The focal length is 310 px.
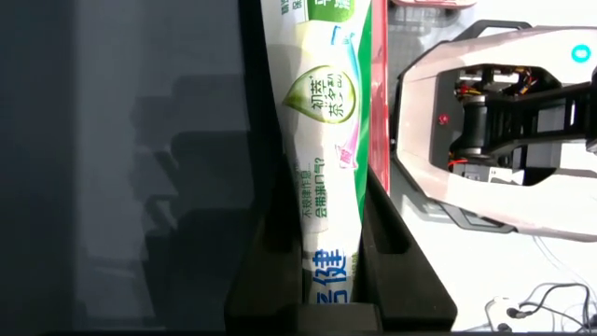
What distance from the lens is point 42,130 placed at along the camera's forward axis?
16.4 cm

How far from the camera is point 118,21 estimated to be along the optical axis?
0.159 meters

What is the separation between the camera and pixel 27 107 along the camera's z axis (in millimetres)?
164

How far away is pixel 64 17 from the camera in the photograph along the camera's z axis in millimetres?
160

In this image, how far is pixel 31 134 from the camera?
0.165m

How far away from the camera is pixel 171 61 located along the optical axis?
0.532 feet

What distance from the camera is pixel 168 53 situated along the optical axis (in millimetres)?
162
